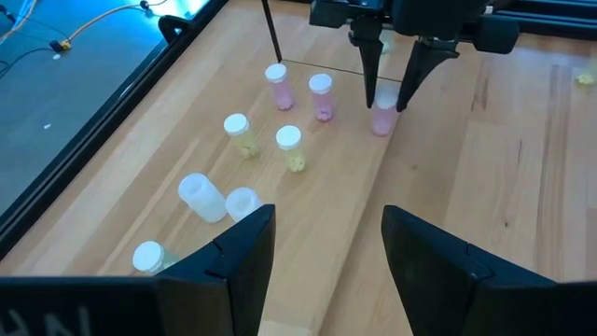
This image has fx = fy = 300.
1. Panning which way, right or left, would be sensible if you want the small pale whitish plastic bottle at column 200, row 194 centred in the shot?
left
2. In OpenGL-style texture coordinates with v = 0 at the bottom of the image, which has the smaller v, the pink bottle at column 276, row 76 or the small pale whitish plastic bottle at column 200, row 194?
the small pale whitish plastic bottle
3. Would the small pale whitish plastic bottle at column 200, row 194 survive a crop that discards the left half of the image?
no
